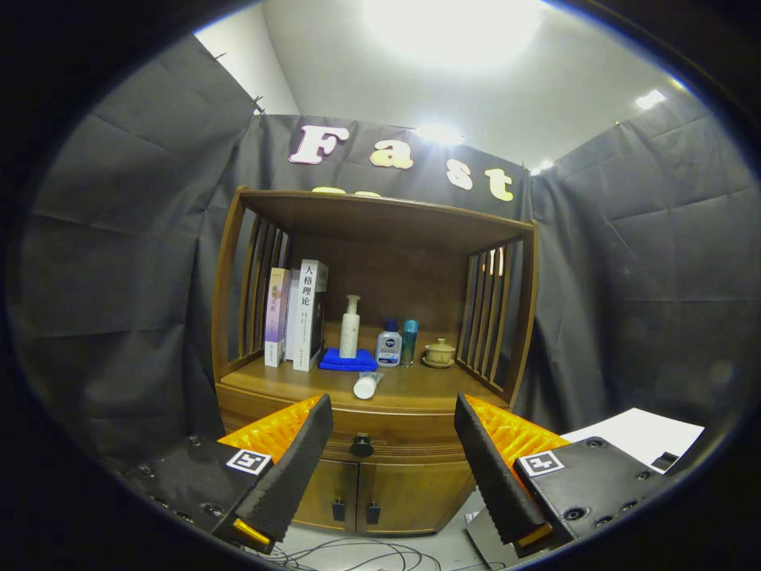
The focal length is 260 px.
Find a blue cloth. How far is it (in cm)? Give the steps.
Position in the image: (361, 363)
Endpoints: (321, 359), (374, 360)
Size in the image = sqrt((374 - 321)**2 + (360 - 359)**2) = 53 px
Physical size ~ 12.1 cm
Depth = focal length * physical size / size in the image = 260 * 12.1 / 53 = 59.4 cm
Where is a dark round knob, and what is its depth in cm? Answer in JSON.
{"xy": [361, 449], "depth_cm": 31.3}
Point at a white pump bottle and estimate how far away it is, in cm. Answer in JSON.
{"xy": [350, 319], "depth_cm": 60.9}
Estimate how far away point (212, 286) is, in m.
0.79
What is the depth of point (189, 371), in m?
0.69
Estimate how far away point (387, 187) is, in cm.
121.8
